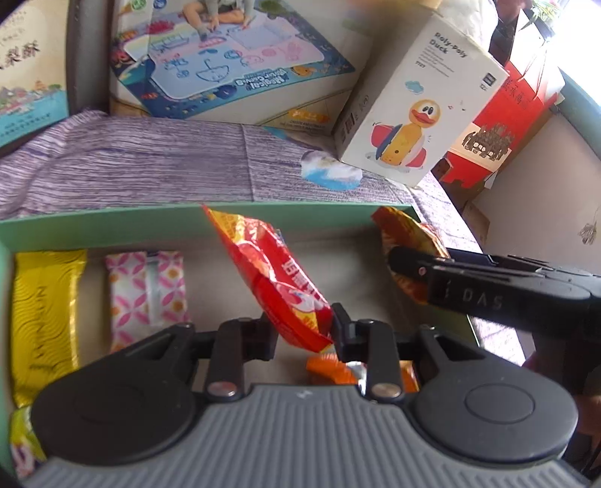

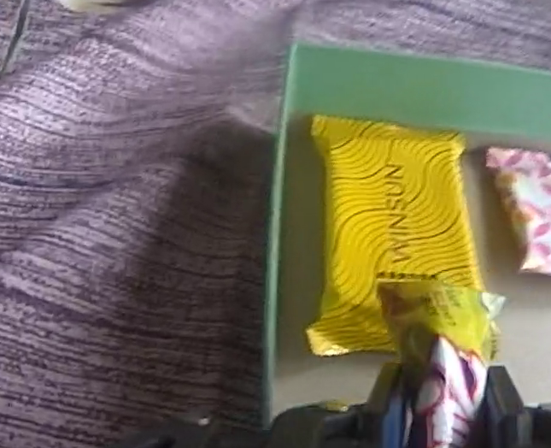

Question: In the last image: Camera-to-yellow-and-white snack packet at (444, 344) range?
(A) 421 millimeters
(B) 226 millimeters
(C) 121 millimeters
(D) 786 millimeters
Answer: C

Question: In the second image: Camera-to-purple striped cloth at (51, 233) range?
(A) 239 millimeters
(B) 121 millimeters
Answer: A

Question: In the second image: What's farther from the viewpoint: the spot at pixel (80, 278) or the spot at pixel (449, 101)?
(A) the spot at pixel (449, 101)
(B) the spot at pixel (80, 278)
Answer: A

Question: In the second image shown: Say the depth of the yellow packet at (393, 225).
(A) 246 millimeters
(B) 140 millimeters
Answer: A

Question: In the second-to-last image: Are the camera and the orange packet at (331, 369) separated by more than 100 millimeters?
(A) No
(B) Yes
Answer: B

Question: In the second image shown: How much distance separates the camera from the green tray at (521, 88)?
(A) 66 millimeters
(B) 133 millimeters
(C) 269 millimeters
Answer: C

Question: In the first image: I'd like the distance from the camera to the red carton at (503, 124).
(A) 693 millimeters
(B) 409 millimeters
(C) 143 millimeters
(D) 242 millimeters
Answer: A

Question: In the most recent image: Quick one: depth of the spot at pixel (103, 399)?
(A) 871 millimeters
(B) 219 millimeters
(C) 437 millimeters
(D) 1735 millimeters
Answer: B

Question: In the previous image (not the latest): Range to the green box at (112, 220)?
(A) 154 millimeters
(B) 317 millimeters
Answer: A

